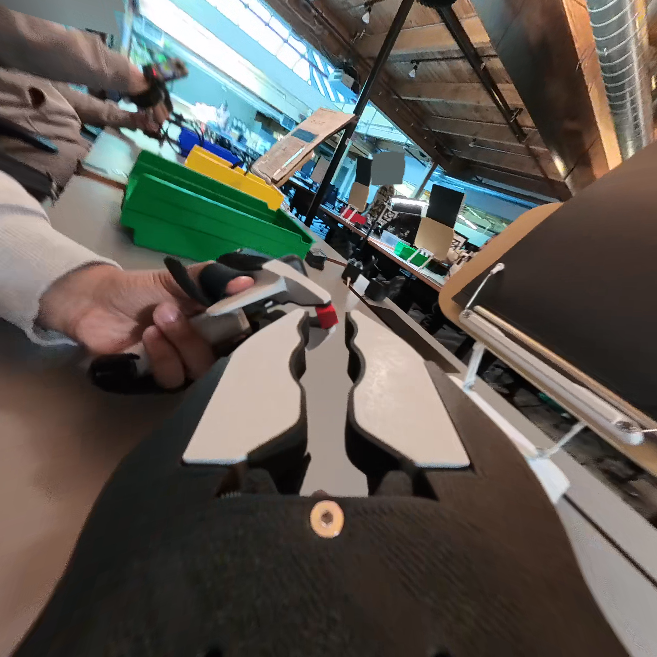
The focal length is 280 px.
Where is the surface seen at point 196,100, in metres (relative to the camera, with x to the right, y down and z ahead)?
(-2.357, -4.075, 4.925)

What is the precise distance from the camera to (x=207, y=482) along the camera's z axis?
0.059m

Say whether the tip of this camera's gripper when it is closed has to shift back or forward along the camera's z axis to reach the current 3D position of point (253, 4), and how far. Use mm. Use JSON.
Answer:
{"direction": "forward", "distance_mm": 4363}

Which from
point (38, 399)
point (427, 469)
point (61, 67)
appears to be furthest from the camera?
point (61, 67)

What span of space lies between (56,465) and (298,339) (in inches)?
6.74

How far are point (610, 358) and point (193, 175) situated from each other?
27.87 inches

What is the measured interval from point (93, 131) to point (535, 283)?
53.57 inches

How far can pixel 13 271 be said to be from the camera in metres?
0.177

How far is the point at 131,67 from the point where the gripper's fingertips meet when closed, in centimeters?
100.0

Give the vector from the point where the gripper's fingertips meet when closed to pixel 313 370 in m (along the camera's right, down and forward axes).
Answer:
(-0.018, 0.061, 0.211)

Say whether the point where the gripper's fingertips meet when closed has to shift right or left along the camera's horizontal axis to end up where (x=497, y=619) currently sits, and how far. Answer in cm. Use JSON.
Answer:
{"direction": "right", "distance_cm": 2.5}

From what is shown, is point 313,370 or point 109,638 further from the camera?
point 313,370

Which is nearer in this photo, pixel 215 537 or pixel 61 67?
pixel 215 537

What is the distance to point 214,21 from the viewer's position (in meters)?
4.502

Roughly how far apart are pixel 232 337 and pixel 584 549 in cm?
44.1

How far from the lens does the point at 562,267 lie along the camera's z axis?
0.361 meters

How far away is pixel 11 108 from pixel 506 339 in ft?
3.978

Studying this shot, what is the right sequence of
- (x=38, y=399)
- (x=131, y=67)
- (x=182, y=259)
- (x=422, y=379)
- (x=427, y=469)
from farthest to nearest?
(x=131, y=67)
(x=182, y=259)
(x=38, y=399)
(x=422, y=379)
(x=427, y=469)

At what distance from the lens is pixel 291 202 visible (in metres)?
4.424

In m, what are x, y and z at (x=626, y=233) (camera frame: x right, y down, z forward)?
(0.375, -0.120, 0.346)

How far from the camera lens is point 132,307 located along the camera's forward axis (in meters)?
0.191

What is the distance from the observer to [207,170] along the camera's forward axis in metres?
0.787

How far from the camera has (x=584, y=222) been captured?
376 mm

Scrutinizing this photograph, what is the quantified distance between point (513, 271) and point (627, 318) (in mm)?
130

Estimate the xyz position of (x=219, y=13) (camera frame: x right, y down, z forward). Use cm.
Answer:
(-177.2, -510.7, 446.9)

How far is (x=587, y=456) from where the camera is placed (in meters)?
2.454

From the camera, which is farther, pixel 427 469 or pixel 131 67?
pixel 131 67
